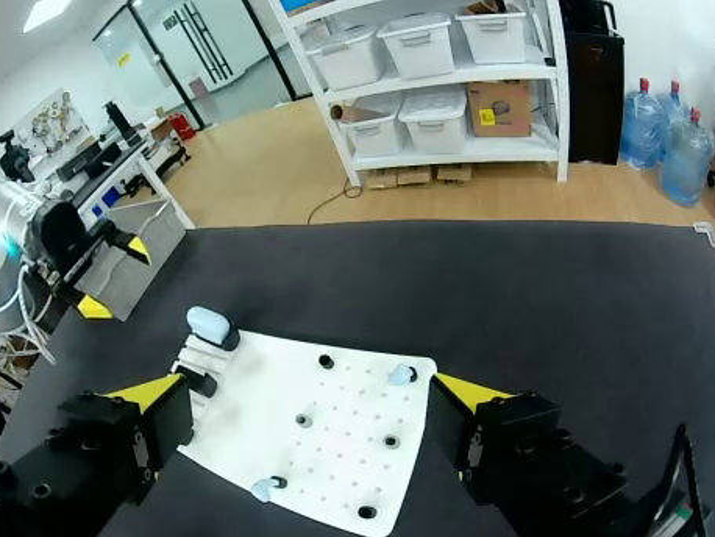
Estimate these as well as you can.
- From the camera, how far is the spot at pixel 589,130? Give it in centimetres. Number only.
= 124.1
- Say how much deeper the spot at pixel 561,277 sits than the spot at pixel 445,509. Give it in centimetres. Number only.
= 9.7
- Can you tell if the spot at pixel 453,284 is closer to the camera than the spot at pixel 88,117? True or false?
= True
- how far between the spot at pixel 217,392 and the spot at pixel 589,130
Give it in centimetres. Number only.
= 180.8
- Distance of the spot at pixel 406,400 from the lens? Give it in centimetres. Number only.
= 25.6
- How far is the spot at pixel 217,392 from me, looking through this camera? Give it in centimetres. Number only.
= 31.0
